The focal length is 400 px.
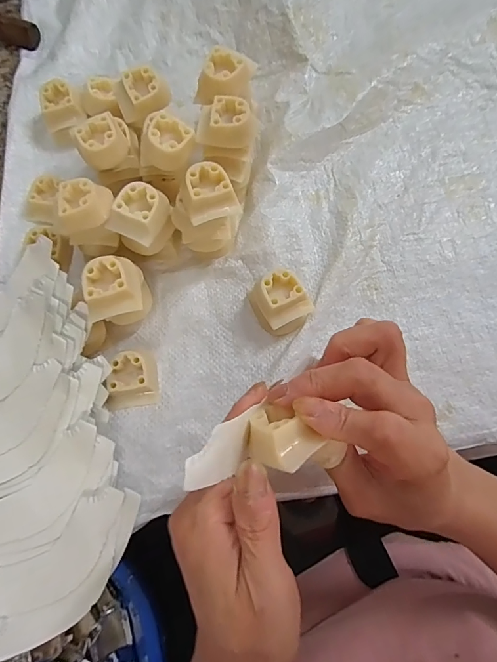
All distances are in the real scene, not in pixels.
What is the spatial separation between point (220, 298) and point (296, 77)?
23.7 cm

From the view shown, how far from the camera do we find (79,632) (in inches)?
15.81

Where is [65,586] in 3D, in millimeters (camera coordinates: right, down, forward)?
(-123, 171, 277)

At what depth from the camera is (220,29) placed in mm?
383

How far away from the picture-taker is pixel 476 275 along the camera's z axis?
343mm

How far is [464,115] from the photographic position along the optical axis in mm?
387

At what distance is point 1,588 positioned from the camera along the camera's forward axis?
0.275 m

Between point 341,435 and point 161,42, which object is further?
point 161,42

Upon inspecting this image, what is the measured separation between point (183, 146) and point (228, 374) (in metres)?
0.180

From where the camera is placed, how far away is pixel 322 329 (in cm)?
32.6

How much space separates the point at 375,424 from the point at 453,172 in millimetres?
307

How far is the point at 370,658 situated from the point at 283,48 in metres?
0.504

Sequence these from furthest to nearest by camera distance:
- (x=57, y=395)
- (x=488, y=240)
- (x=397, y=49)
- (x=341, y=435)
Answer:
1. (x=397, y=49)
2. (x=488, y=240)
3. (x=57, y=395)
4. (x=341, y=435)

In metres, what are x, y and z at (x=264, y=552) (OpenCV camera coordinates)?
(0.007, 0.093, 0.175)

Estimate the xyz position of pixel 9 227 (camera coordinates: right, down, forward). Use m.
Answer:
(-0.210, -0.092, 0.340)

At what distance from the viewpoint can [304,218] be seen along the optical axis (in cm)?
35.2

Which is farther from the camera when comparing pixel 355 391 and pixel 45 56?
pixel 45 56

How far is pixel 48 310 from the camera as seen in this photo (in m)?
0.280

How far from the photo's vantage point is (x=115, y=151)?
1.016ft

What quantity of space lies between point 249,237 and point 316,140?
0.379 ft

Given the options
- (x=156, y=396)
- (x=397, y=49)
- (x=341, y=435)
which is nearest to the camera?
(x=341, y=435)

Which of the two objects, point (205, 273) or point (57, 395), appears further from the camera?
point (205, 273)

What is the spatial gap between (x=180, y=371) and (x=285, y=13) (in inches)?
14.06
